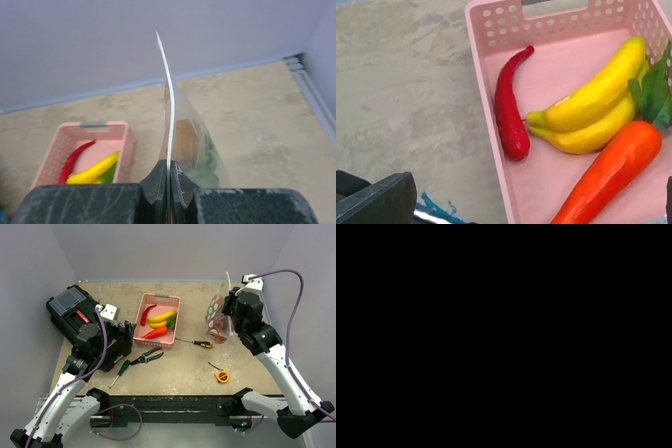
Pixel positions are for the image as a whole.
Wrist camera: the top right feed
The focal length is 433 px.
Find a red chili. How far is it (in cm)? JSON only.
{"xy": [509, 114], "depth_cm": 46.4}
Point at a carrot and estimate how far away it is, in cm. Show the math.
Pixel: (602, 181)
Opposite edges: (582, 175), (611, 201)
Size in the image = sqrt((611 - 582)^2 + (201 - 175)^2) = 39 px
True size ≈ 3.7 cm
Depth = focal length * true size / size in the image = 433 * 3.7 / 39 = 41.1 cm
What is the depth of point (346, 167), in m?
0.459
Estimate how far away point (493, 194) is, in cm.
44.4
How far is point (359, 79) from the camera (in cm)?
52.4
